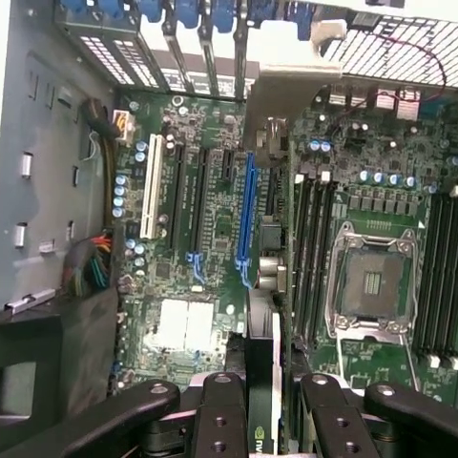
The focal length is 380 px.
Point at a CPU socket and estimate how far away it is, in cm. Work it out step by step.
Position in the image: (371, 301)
Endpoints: (367, 337), (377, 237)
Size in pixels = sqrt((377 - 367)**2 + (337 - 237)**2) = 100 px
Actual size ~ 8.7 cm
Depth = focal length * actual size / size in pixels = 380 * 8.7 / 100 = 33.1 cm
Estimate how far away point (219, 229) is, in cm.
32.5
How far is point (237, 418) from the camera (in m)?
0.085
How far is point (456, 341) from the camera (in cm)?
33.4
